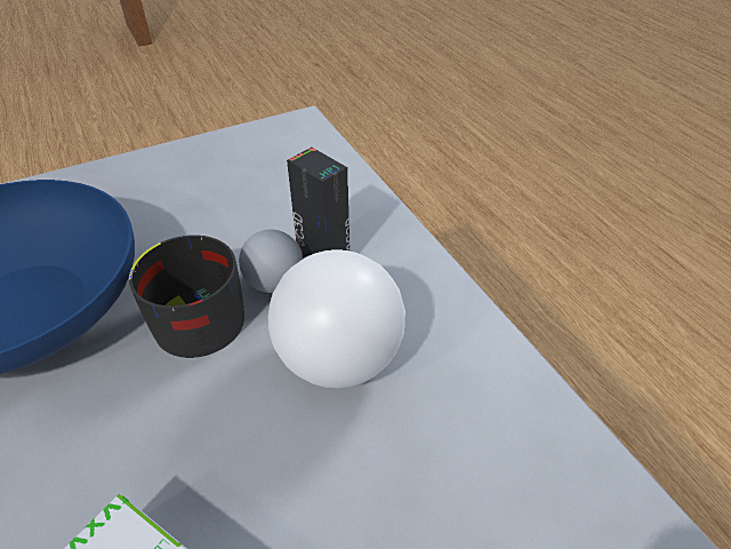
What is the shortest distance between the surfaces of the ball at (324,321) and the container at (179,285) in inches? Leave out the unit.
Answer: 1.0
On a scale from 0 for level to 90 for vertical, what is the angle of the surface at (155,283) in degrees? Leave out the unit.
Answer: 88
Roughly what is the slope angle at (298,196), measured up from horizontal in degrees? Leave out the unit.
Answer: 90
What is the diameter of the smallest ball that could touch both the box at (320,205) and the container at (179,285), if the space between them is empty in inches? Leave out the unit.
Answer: 2.0
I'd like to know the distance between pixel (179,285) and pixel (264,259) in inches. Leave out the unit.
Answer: 2.4
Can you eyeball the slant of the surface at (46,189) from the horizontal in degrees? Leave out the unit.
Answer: 83
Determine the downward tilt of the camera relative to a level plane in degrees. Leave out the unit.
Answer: 45
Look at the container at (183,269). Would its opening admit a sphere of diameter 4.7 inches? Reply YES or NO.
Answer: NO.
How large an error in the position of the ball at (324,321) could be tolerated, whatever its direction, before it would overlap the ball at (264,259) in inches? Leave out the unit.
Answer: 0.9
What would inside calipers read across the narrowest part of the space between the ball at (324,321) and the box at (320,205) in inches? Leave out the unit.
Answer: 1.2
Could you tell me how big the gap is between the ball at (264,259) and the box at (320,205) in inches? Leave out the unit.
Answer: 0.3
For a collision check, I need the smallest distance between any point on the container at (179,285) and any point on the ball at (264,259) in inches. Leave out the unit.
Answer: 0.2
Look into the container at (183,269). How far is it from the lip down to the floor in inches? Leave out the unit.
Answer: 1.7
